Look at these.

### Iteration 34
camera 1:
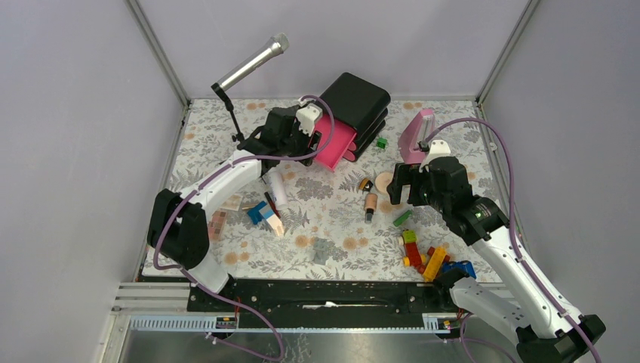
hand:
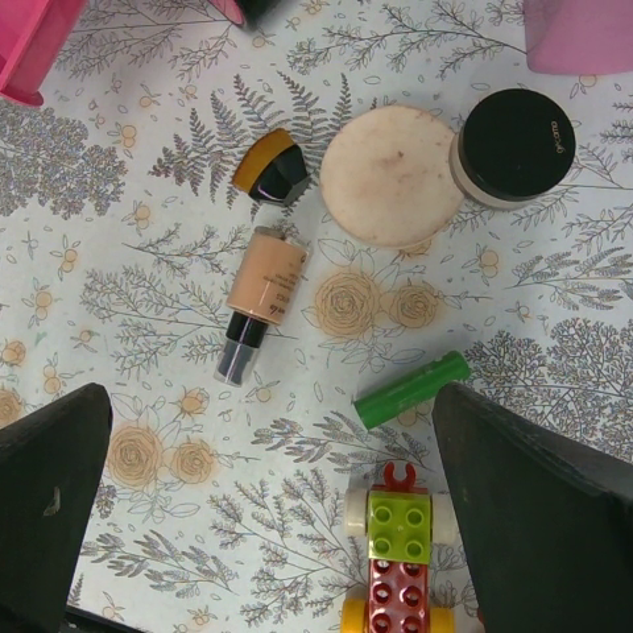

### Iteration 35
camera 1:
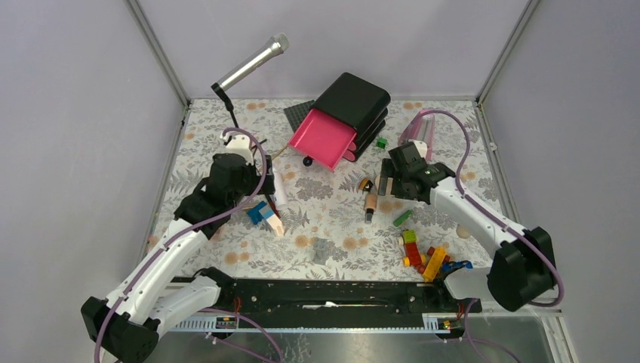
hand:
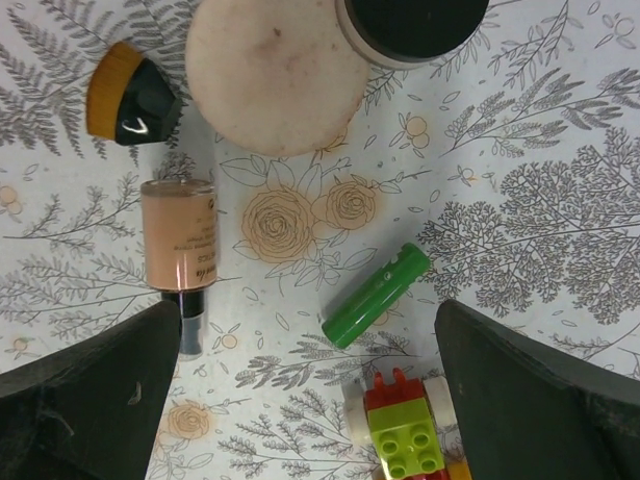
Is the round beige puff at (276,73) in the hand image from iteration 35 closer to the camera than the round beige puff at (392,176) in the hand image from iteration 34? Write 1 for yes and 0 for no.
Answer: 1
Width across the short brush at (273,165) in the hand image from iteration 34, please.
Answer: 42 millimetres
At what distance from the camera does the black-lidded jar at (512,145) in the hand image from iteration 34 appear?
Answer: 310 millimetres
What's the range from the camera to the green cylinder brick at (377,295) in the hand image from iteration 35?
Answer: 239 millimetres
